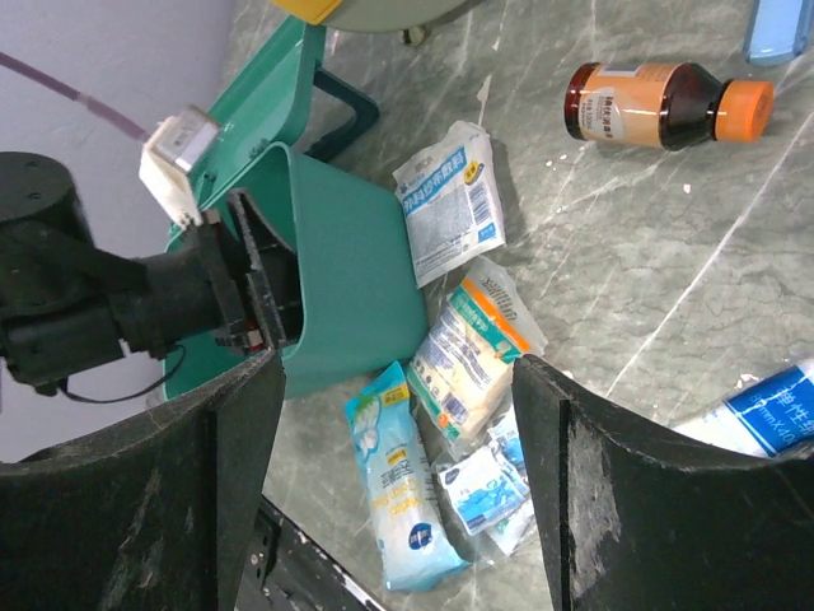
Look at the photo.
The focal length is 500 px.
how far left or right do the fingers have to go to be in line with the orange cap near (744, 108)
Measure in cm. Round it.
With respect to the gripper tips, the lateral displacement of the orange cap near (744, 108) is 16 centimeters to the right.
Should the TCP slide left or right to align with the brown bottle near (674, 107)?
The brown bottle near (674, 107) is positioned to the gripper's right.
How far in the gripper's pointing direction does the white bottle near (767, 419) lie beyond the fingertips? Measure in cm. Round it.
The forward offset of the white bottle near (767, 419) from the gripper's fingertips along the gripper's axis is 2 centimeters.
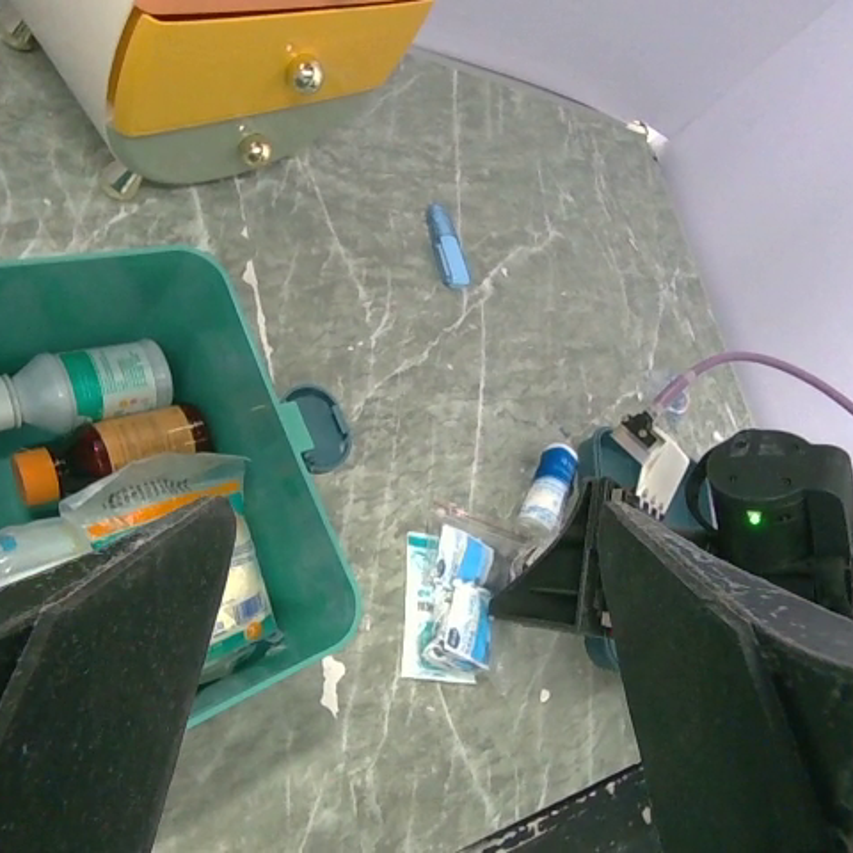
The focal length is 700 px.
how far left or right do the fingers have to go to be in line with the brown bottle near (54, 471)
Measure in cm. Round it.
With respect to the gripper tips, the lateral displacement of the brown bottle near (54, 471) is 20 centimeters to the left.
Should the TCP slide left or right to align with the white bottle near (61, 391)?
The white bottle near (61, 391) is positioned to the gripper's left.
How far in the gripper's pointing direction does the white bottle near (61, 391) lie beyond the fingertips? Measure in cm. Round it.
The forward offset of the white bottle near (61, 391) from the gripper's fingertips along the gripper's axis is 17 centimeters.
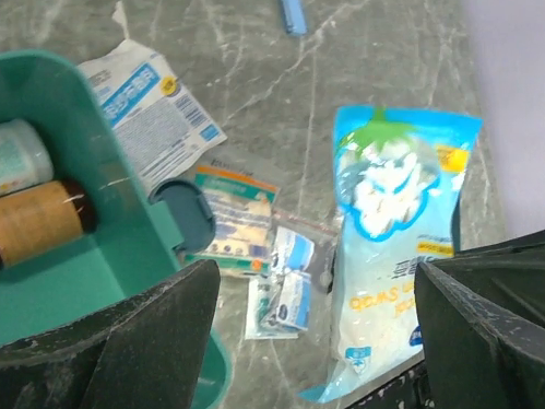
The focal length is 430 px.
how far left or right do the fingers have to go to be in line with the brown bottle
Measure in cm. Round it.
With respect to the gripper tips, the lateral displacement of the brown bottle is 19 centimeters to the left.
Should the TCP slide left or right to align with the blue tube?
The blue tube is positioned to the gripper's left.
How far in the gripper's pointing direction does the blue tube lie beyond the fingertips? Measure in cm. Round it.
The forward offset of the blue tube from the gripper's fingertips along the gripper's axis is 41 centimeters.
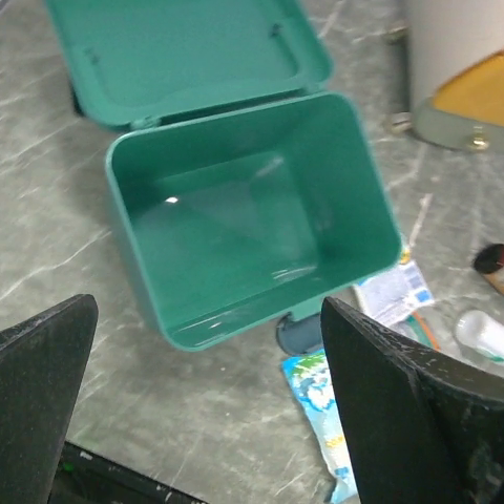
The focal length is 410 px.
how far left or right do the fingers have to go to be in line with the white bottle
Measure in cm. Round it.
With respect to the gripper tips, the lateral displacement of the white bottle is 30 centimeters to the right.
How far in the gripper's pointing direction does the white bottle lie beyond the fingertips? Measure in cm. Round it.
The forward offset of the white bottle from the gripper's fingertips along the gripper's axis is 16 centimeters.
